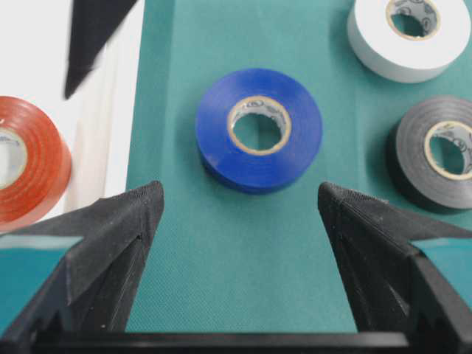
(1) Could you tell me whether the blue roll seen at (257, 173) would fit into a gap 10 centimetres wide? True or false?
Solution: true
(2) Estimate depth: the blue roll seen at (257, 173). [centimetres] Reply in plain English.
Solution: The depth of the blue roll seen at (257, 173) is 26.2 centimetres.
